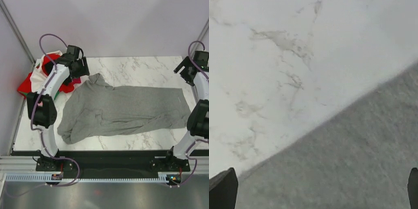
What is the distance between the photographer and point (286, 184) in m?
0.334

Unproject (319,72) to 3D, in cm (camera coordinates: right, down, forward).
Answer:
(0.7, -3.1, 31.2)

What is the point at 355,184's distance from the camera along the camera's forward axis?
0.307m

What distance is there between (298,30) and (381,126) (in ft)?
0.402

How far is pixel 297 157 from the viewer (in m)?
0.327

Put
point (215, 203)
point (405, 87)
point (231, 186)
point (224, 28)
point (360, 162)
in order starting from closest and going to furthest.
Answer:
point (215, 203) → point (231, 186) → point (405, 87) → point (360, 162) → point (224, 28)

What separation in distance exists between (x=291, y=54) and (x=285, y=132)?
7.9 cm

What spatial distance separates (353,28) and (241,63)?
0.125 meters

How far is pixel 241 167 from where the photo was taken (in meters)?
0.353

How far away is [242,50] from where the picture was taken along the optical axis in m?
0.342

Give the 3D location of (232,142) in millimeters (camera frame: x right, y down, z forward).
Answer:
(-90, 43, 355)

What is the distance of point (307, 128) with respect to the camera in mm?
321

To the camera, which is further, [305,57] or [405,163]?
[305,57]

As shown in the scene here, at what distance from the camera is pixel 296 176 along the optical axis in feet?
1.079

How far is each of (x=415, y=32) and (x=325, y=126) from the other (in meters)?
0.118

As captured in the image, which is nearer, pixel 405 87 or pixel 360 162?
pixel 405 87

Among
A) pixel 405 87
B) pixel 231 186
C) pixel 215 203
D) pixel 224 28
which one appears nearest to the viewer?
pixel 215 203

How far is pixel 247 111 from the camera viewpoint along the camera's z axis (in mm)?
345

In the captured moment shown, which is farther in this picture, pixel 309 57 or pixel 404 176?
pixel 309 57

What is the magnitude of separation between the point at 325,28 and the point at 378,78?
0.069 m

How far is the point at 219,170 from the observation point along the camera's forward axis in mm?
365

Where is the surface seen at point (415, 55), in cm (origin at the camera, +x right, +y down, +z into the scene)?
(8.9, -4.2, 28.0)

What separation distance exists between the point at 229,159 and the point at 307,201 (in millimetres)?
101
